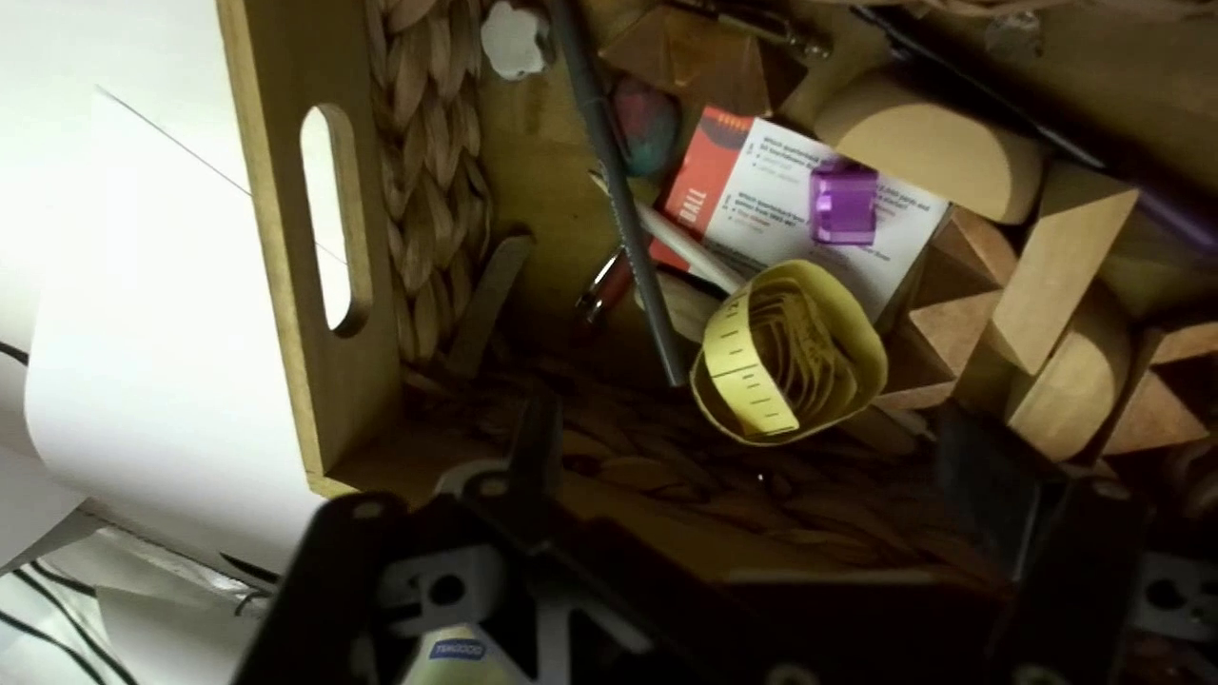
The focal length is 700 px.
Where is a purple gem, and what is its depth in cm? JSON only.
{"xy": [844, 205], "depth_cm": 23.2}
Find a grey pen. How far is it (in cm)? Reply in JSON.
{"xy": [624, 209], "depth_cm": 25.3}
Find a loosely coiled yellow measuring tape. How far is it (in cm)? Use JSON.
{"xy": [740, 365], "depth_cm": 22.9}
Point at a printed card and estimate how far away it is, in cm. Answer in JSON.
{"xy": [761, 190], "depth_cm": 25.3}
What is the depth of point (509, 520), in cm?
10.6
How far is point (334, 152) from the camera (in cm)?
23.1
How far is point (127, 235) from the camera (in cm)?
41.6
